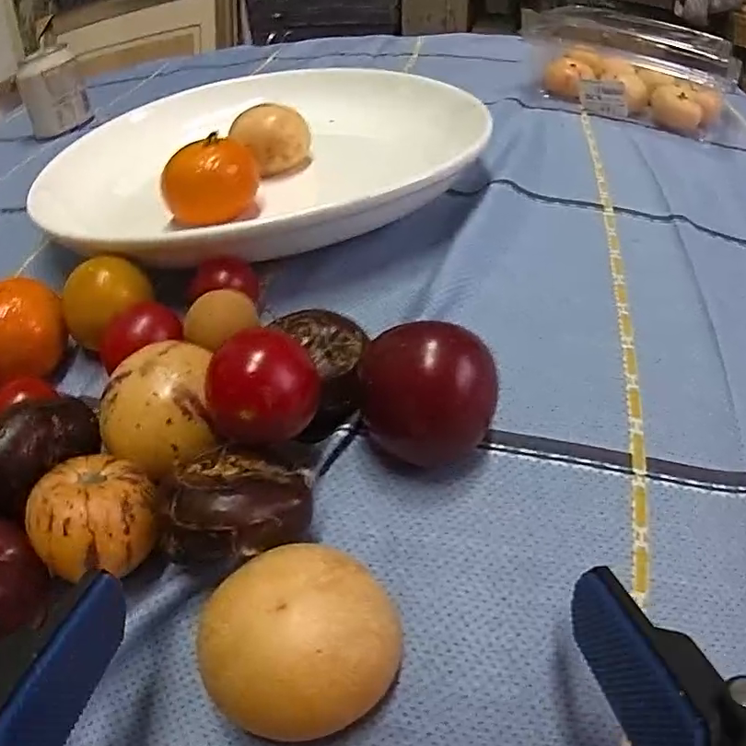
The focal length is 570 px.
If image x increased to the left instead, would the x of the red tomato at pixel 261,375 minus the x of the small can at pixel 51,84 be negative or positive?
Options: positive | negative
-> negative
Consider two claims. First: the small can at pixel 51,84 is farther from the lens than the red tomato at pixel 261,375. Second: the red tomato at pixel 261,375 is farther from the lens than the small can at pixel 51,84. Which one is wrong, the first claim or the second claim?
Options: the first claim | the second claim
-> the second claim
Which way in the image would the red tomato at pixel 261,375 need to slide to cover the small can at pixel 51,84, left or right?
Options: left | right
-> left
